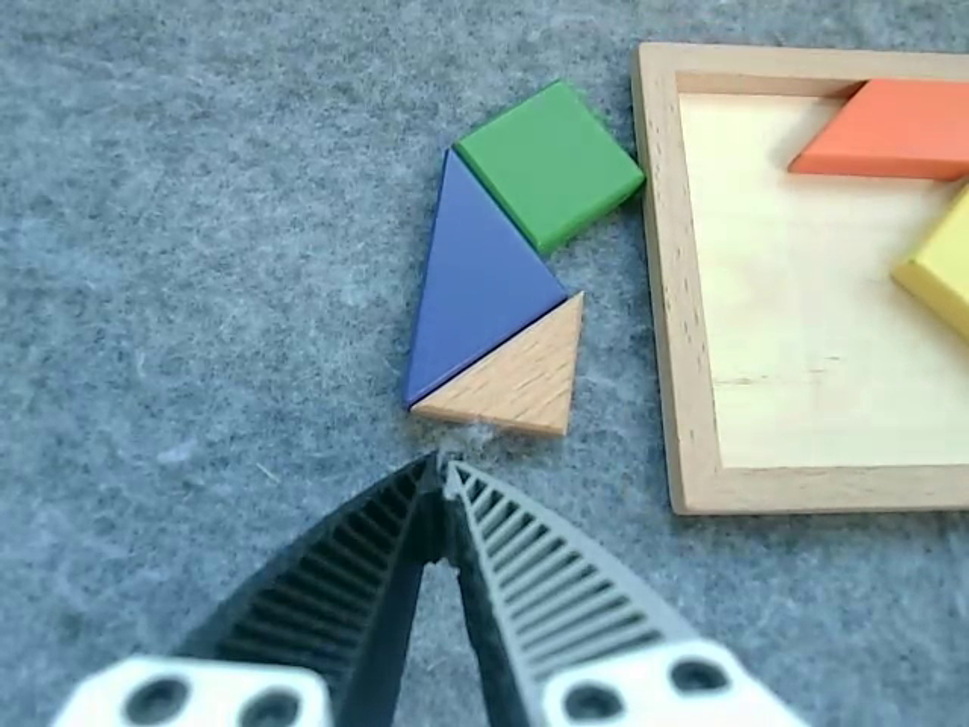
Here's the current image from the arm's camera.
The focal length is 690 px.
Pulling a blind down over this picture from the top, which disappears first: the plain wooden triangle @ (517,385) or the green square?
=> the green square
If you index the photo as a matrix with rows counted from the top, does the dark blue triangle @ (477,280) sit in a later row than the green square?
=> yes
